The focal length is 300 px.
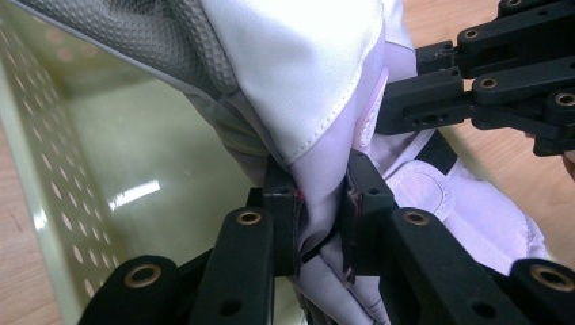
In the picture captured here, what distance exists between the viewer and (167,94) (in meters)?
0.23

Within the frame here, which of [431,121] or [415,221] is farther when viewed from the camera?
[431,121]

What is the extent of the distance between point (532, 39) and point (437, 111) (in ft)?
0.17

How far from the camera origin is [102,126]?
208mm

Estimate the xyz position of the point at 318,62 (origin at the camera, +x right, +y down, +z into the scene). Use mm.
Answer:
(7, -23, 66)

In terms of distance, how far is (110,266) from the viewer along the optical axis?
151mm

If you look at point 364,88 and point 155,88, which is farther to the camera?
point 155,88

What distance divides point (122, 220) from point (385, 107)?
0.17 metres

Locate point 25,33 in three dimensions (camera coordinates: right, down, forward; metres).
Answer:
(-0.156, -0.077, 0.174)

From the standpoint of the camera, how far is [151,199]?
19.8 centimetres

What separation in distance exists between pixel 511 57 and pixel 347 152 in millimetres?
100

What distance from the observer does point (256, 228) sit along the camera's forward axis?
0.07 metres

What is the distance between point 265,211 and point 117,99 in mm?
198

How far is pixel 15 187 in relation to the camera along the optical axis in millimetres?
179

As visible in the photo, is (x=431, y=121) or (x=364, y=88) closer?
(x=364, y=88)

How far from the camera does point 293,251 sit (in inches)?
3.11

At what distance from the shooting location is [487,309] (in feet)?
0.15
